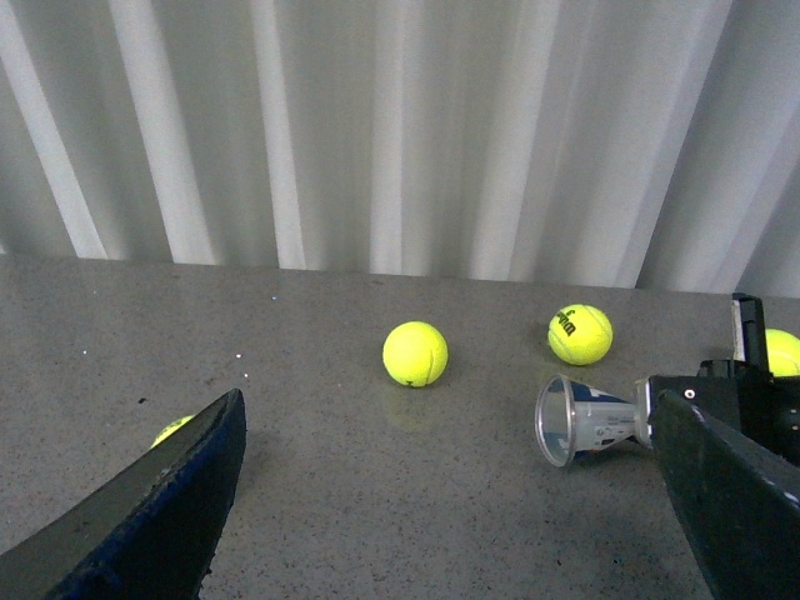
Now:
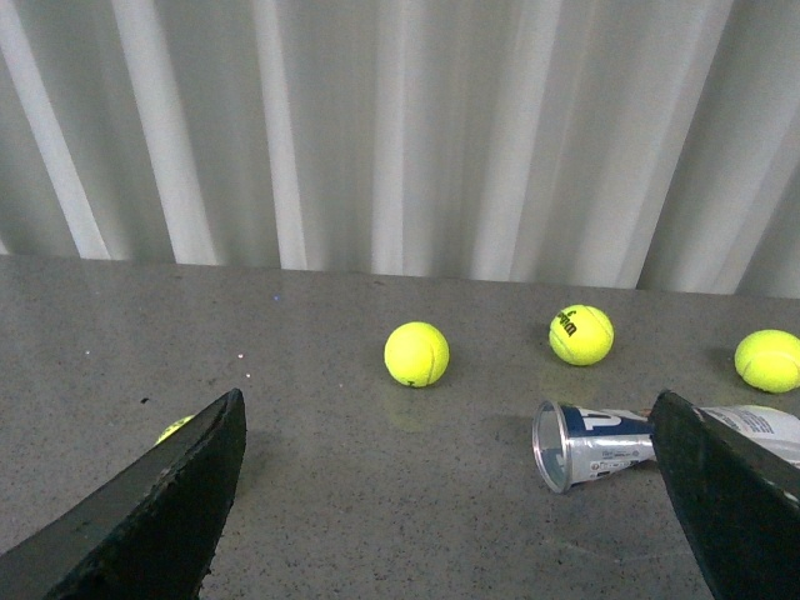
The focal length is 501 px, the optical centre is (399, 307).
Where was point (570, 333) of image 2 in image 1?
[569, 332]
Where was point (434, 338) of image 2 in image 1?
[433, 337]
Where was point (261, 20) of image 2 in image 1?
[259, 18]
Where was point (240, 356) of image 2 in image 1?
[238, 356]
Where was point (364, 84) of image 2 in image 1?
[362, 83]
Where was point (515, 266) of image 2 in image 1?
[514, 266]
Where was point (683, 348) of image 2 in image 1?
[682, 347]
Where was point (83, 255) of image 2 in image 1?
[80, 255]
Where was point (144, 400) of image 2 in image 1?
[141, 400]
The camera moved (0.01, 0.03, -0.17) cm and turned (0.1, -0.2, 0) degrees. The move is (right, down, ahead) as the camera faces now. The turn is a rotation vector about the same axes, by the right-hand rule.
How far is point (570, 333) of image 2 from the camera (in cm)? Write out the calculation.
Same point in image 1: (569, 332)
Lens distortion: small
Corrected for the turn = (569, 332) rotated by (-0.1, 0.2, 0) degrees = (571, 333)
Shift in x = 571 - 570 = 1 px, too small to triangulate
Estimated depth ~ 54.7 cm
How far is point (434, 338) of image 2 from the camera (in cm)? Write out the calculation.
Same point in image 1: (433, 337)
Lens distortion: small
Corrected for the turn = (433, 337) rotated by (-0.1, 0.2, 0) degrees = (435, 338)
Shift in x = 435 - 434 = 1 px, too small to triangulate
Estimated depth ~ 50.9 cm
